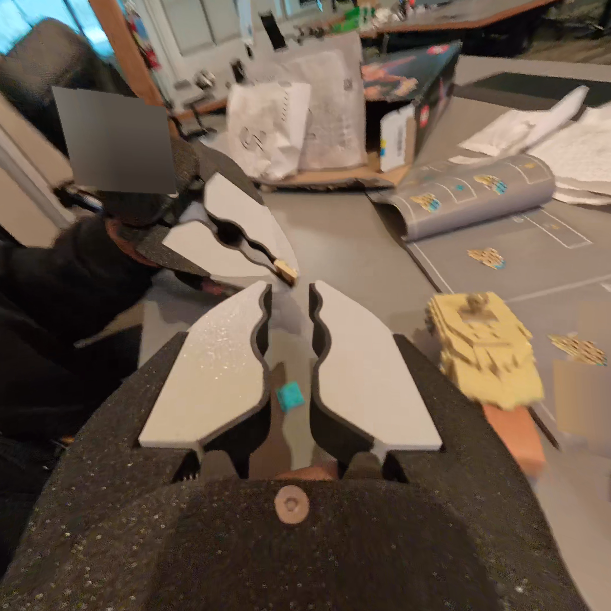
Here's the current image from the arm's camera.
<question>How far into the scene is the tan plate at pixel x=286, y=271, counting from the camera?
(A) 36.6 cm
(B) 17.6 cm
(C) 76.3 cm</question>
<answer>B</answer>
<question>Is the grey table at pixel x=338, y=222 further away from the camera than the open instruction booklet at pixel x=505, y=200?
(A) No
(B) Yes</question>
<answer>B</answer>
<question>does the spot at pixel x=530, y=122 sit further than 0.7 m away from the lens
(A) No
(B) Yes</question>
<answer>A</answer>
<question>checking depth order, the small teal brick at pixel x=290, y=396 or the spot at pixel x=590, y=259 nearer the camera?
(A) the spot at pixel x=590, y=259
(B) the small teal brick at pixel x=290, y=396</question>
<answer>B</answer>
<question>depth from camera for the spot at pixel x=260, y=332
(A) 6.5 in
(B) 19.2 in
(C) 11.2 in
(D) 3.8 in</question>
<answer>D</answer>
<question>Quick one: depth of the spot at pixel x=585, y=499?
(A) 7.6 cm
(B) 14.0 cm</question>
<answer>B</answer>
